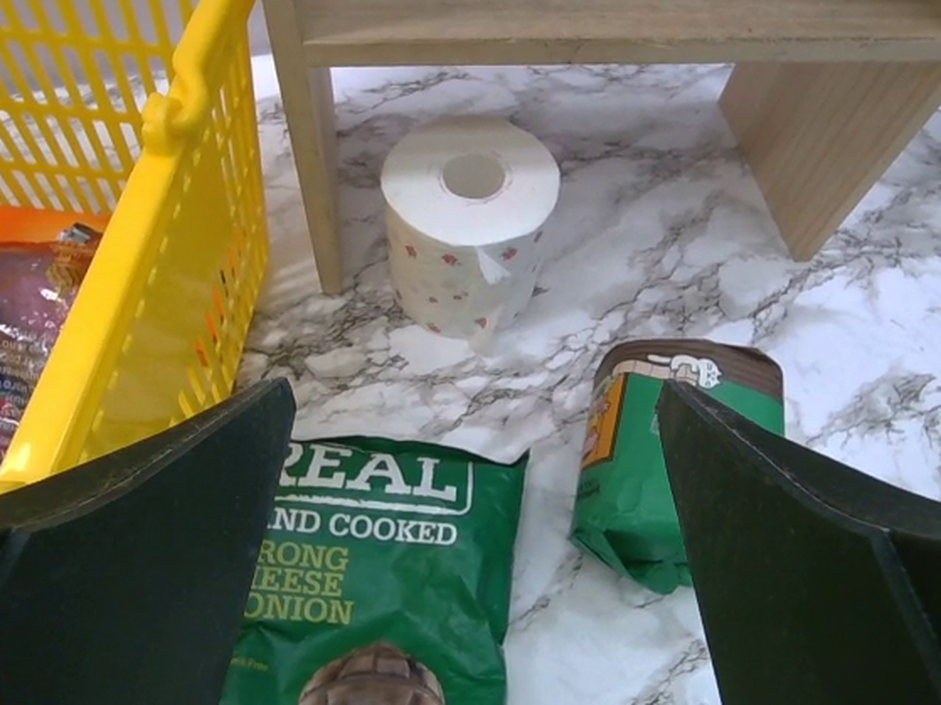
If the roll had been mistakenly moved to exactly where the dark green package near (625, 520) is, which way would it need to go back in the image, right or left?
left
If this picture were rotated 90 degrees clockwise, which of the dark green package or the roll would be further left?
the dark green package
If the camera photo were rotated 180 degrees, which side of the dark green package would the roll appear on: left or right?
right
